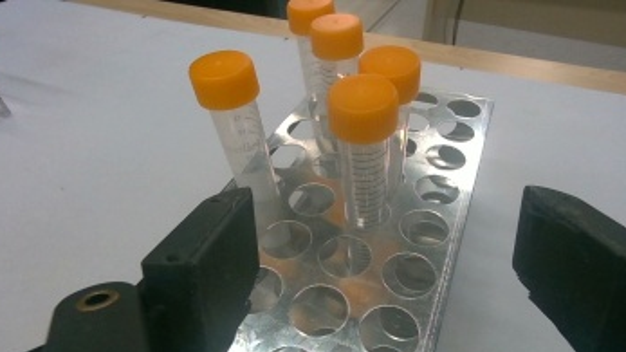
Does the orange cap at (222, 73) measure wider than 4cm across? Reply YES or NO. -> NO
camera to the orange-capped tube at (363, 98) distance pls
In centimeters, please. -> 11cm
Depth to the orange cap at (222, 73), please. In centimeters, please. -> 12cm
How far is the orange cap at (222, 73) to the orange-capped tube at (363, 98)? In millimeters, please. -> 46mm
